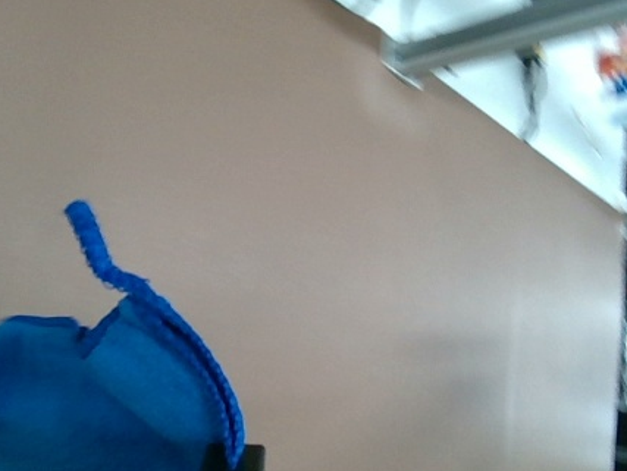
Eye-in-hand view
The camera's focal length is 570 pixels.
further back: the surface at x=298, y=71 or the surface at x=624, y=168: the surface at x=624, y=168
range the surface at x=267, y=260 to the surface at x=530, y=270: 74.4 centimetres
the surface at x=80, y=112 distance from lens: 43.4 centimetres
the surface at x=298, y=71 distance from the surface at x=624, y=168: 144.0 centimetres
